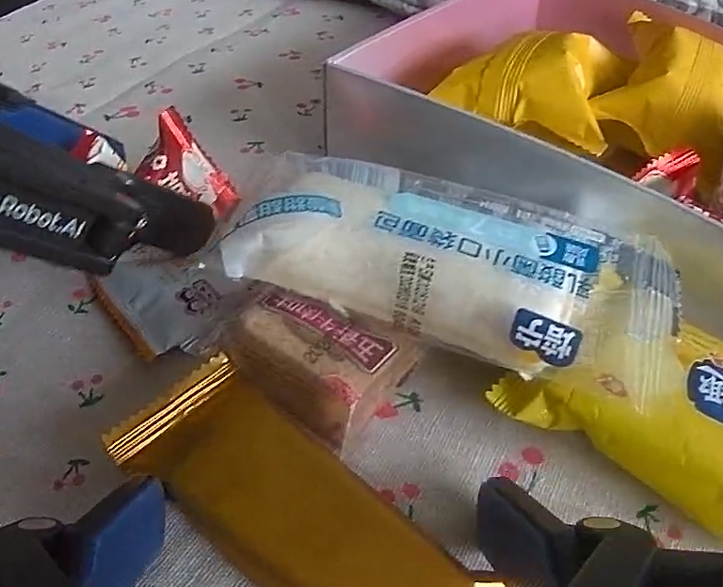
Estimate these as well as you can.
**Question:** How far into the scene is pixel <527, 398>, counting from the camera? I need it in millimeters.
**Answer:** 172 millimeters

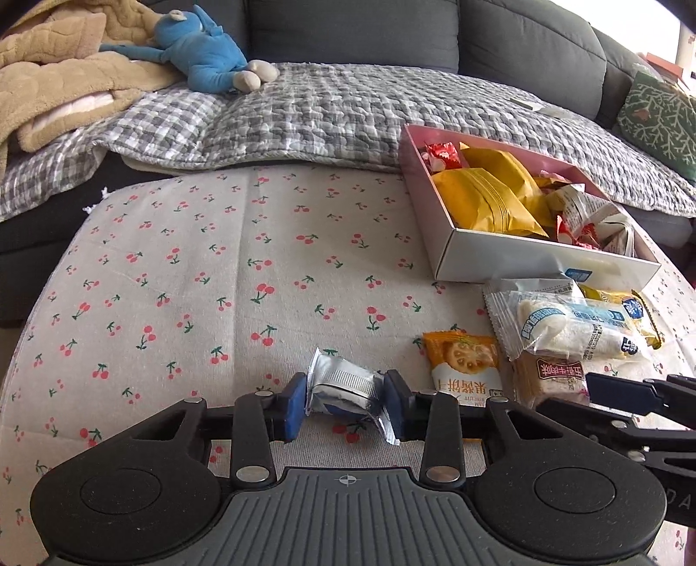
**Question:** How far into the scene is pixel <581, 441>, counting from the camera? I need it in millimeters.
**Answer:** 60 millimeters

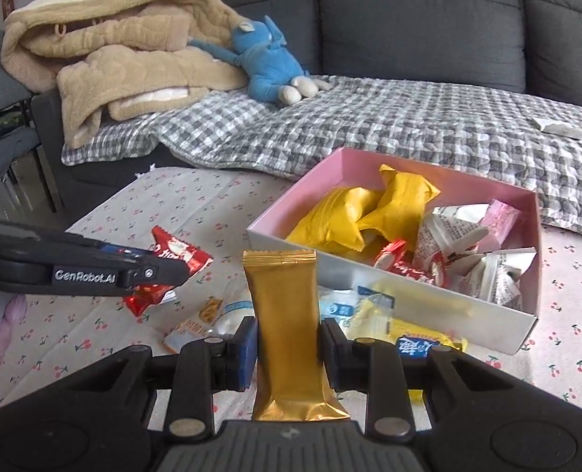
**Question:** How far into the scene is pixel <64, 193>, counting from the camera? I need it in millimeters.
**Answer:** 925 millimeters

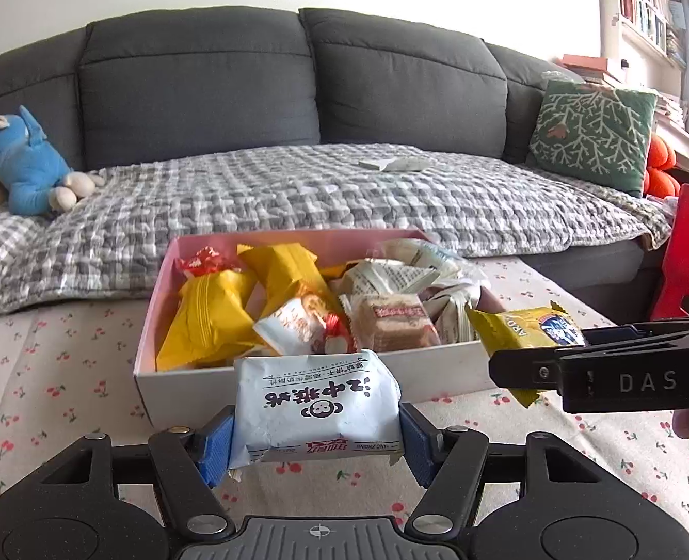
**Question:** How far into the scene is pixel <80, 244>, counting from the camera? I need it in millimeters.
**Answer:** 353 millimeters

